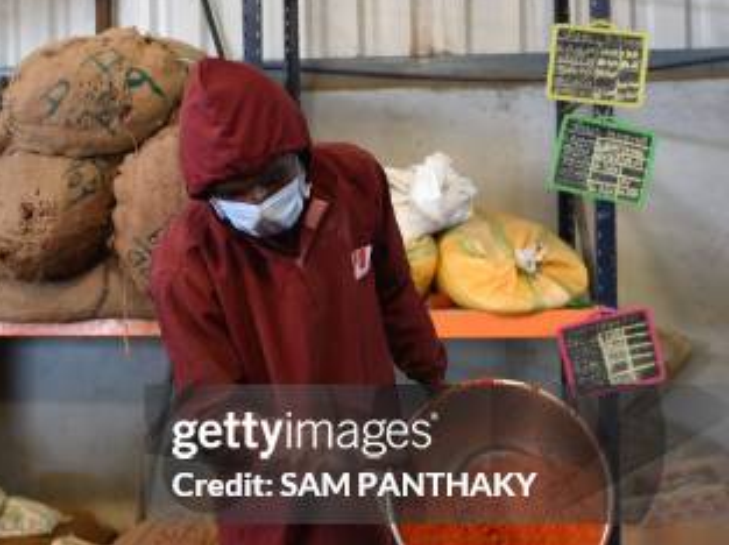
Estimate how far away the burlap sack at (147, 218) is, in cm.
235.9
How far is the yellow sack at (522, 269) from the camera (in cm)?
243.9
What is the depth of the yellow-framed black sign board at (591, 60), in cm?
238.3
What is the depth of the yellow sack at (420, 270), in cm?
246.3
